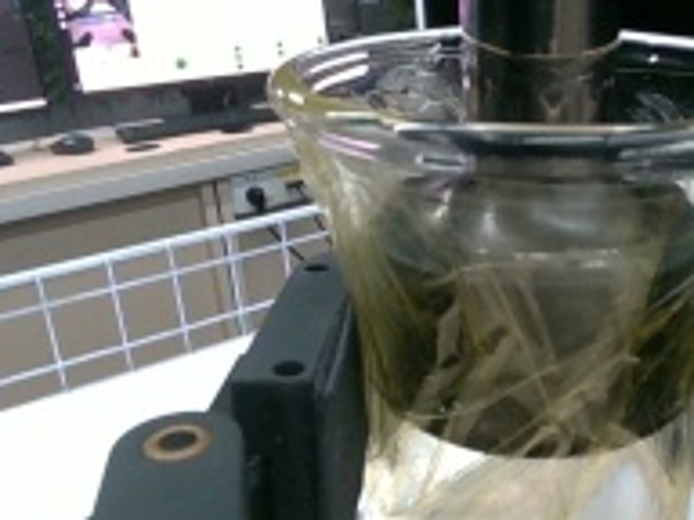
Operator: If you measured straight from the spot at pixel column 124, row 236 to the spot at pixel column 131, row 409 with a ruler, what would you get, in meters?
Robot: 1.3 m.
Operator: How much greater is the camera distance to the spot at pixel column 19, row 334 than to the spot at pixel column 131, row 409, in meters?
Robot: 1.2 m.
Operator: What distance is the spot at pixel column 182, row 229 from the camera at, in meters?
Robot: 1.6 m.
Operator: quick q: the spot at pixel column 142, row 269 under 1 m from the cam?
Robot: No.
